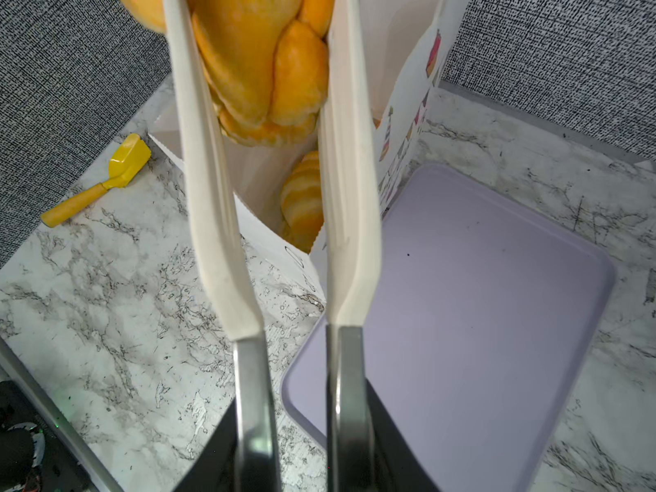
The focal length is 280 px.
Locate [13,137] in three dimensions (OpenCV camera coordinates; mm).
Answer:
(-523, -168, 414)

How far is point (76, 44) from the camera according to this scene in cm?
42.8

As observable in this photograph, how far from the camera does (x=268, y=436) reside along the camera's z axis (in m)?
0.06

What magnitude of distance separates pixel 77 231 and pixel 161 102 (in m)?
0.27

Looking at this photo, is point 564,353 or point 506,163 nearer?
point 564,353

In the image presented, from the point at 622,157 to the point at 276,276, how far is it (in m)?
0.53

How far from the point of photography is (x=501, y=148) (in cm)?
42.7

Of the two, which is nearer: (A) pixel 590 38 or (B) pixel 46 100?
(A) pixel 590 38

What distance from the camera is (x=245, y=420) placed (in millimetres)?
61

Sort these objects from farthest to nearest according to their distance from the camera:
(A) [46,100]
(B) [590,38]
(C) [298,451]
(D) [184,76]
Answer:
(A) [46,100], (B) [590,38], (C) [298,451], (D) [184,76]

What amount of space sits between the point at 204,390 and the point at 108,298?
0.20 m

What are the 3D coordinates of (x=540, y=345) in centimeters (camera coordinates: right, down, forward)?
(24.9, 10.9, 34.8)

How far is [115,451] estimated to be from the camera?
1.137 ft

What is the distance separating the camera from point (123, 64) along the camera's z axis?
50.4 cm

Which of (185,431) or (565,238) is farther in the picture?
(565,238)

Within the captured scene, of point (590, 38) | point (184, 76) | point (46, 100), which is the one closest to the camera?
point (184, 76)

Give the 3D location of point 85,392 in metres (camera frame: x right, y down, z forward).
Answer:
(-0.340, 0.192, 0.368)

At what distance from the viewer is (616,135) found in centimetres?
42.5

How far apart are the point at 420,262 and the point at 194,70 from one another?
36.4 cm

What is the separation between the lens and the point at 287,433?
0.34 meters

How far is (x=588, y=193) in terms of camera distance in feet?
1.31

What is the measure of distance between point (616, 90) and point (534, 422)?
1.342ft

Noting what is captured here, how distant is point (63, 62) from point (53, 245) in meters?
0.29
